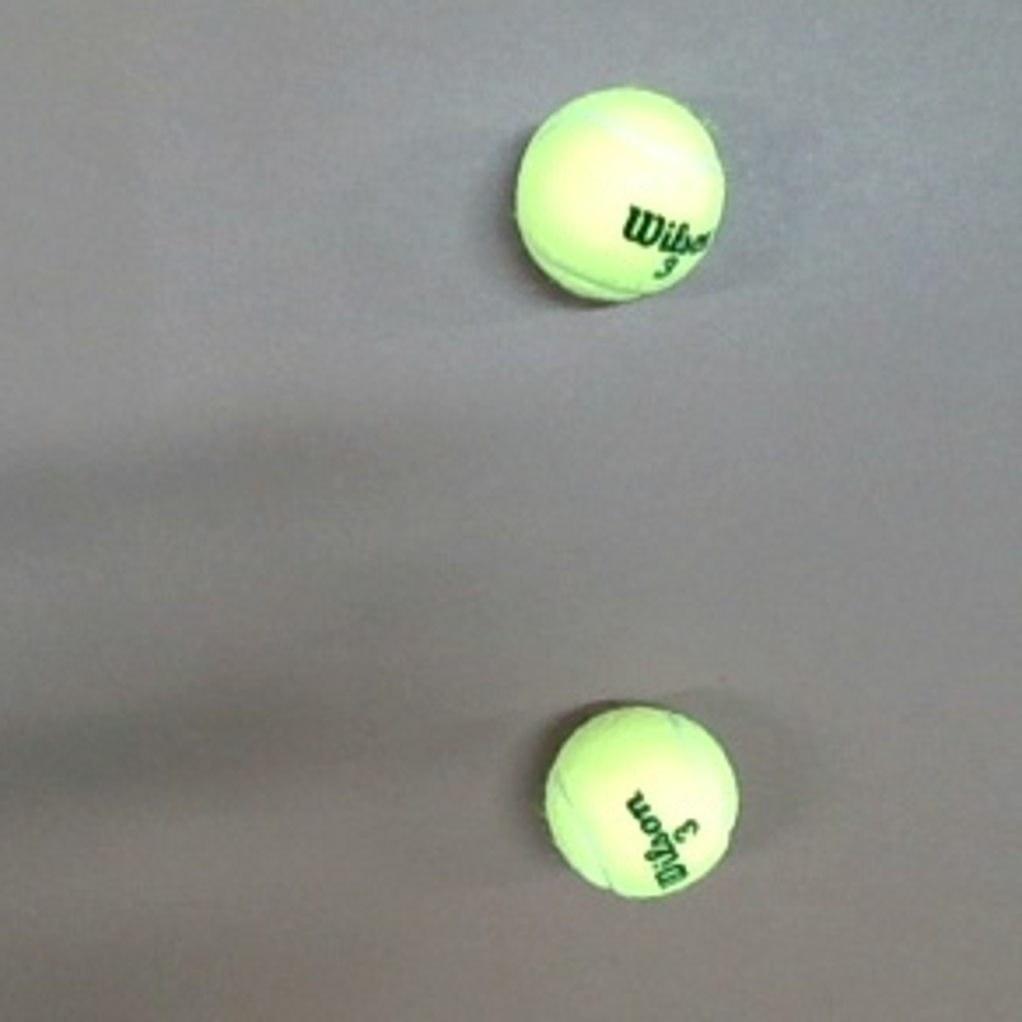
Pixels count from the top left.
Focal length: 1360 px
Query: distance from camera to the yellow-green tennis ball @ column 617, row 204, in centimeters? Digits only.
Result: 41.8
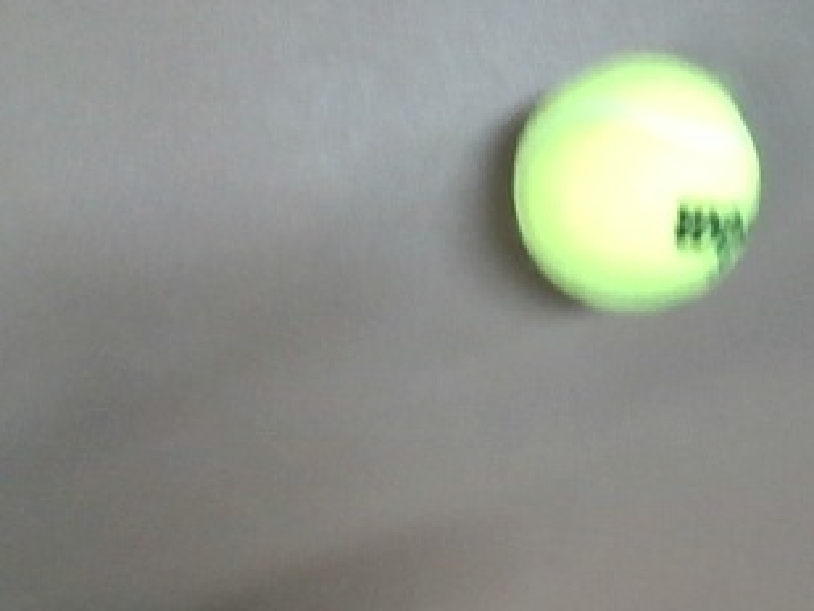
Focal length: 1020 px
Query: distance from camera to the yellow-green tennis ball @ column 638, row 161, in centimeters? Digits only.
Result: 25.6
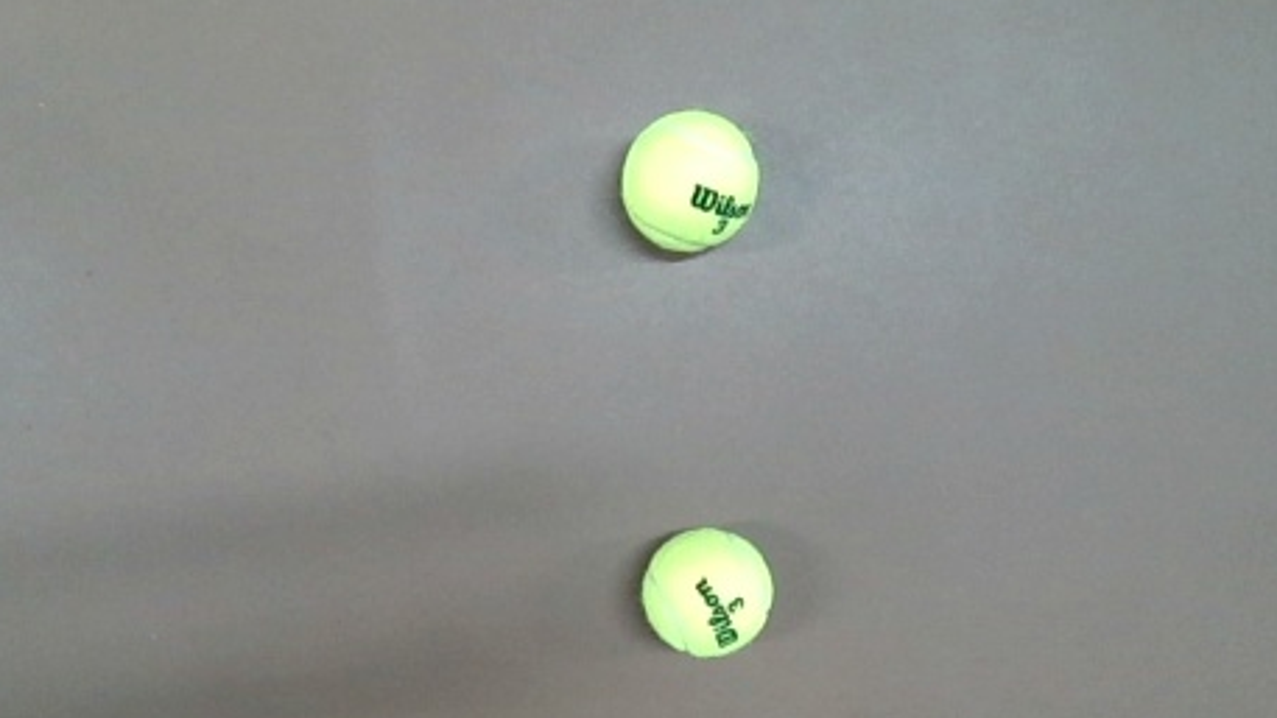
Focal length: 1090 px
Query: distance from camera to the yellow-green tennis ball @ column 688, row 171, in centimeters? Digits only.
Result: 51.3
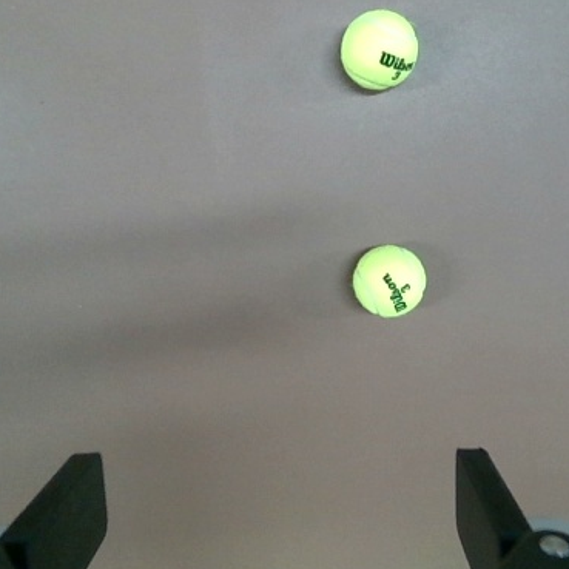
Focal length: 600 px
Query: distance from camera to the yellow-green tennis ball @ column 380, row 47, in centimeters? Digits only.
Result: 50.1
